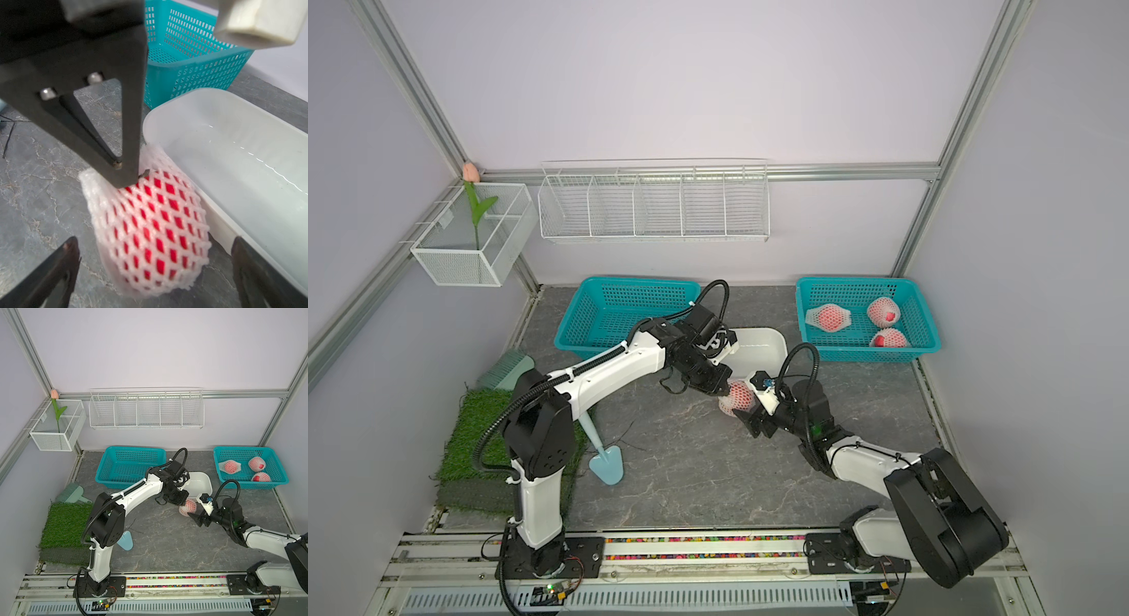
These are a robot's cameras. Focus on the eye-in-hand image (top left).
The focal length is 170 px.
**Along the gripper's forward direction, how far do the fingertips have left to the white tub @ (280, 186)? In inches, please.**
4.8 inches

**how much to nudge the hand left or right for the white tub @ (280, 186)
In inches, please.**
Right 6.5 inches

